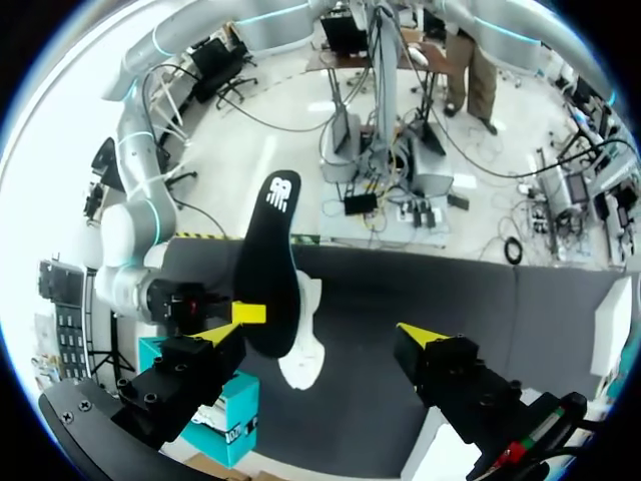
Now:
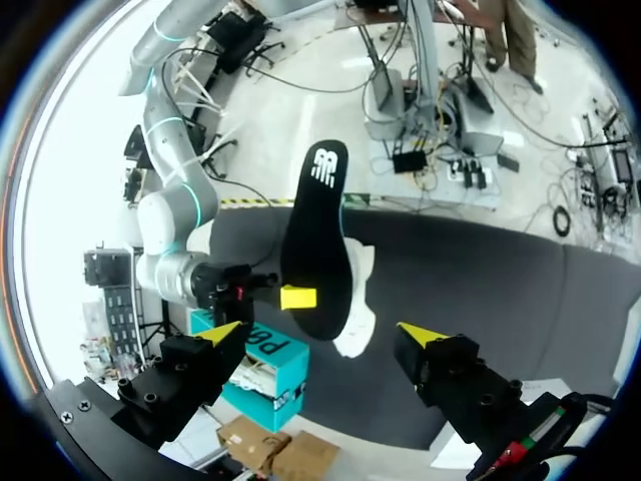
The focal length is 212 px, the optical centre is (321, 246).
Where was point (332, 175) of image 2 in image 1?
[285, 201]
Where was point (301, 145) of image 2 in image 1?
[258, 183]
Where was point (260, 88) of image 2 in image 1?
[228, 122]
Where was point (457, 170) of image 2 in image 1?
[406, 211]
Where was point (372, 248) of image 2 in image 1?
[319, 281]
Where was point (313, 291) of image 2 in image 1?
[263, 307]
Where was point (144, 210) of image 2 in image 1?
[108, 219]
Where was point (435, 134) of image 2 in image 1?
[387, 177]
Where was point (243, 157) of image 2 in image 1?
[201, 190]
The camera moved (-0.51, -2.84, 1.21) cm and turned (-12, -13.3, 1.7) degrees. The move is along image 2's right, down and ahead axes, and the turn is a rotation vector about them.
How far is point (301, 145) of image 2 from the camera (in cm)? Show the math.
In image 1: (258, 183)
Lens distortion: too large to triangulate
Depth ≈ 154.2 cm
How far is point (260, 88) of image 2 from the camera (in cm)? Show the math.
In image 1: (228, 122)
Lens distortion: too large to triangulate
Depth ≈ 184.5 cm
